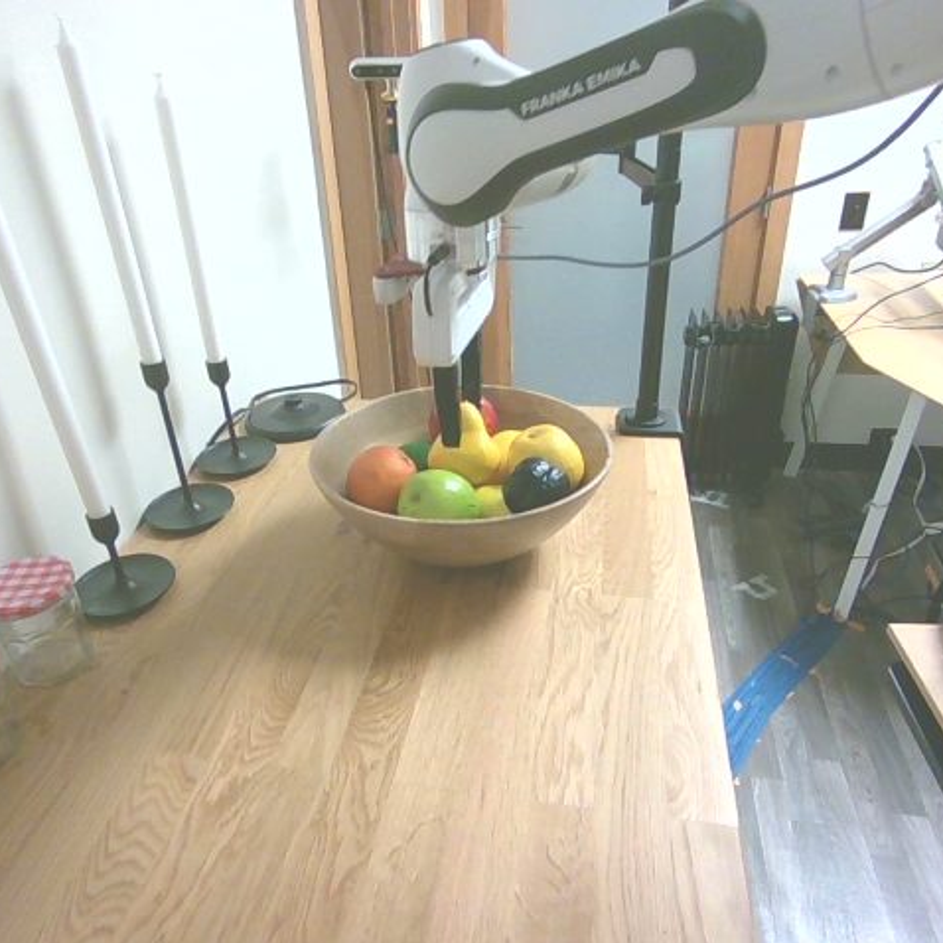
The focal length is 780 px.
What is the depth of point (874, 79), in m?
0.450
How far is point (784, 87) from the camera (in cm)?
45.8
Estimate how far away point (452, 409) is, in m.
0.748
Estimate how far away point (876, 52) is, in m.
0.435
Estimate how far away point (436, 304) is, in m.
0.659
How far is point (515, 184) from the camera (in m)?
0.540
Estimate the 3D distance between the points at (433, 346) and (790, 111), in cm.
31.2
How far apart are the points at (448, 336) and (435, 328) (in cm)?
1.4
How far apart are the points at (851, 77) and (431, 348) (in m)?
0.350
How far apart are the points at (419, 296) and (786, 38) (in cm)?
31.9
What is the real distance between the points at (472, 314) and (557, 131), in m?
0.248
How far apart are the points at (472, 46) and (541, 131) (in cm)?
16.6
